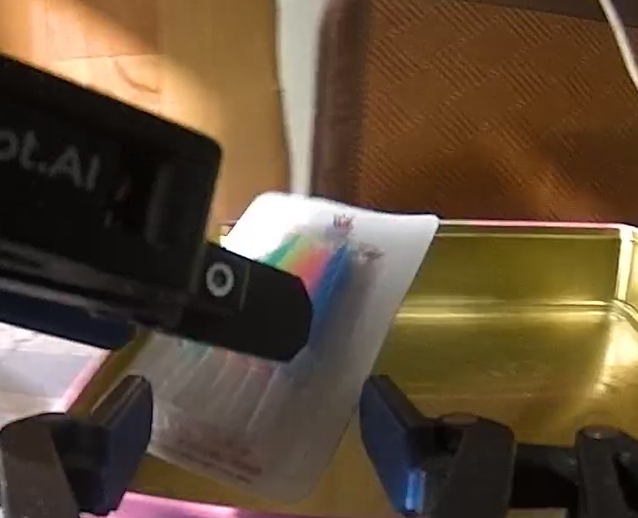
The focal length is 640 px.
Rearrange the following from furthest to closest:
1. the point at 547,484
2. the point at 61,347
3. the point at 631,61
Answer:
the point at 61,347, the point at 631,61, the point at 547,484

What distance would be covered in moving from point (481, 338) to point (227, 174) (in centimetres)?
22.6

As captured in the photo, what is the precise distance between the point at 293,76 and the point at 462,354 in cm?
23.5

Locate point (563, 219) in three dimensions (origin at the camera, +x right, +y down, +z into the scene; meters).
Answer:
(0.196, -0.030, 0.495)

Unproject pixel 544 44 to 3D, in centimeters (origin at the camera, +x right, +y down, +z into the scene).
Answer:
(16.9, -15.5, 44.2)

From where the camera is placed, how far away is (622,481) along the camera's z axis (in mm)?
81

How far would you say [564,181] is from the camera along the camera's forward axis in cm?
48.1

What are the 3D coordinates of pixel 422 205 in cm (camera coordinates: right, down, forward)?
(7.8, -4.0, 48.7)

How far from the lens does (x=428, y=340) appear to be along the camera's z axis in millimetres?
420

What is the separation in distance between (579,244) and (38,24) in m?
0.437

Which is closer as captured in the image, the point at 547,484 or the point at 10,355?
the point at 547,484

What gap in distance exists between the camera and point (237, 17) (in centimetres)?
45.9

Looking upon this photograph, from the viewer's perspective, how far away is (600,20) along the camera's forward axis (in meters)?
0.437

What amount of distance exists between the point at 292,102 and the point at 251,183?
0.070 meters

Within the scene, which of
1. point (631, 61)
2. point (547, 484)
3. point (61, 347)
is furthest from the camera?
point (61, 347)

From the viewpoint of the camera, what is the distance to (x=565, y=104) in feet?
1.498

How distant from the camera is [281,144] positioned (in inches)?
19.25

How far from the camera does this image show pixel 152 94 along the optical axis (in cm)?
47.6

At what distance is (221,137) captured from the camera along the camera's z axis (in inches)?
19.20

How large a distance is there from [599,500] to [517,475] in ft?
0.050

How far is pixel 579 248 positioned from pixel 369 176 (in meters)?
0.162

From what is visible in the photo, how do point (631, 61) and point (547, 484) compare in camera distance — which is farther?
point (631, 61)
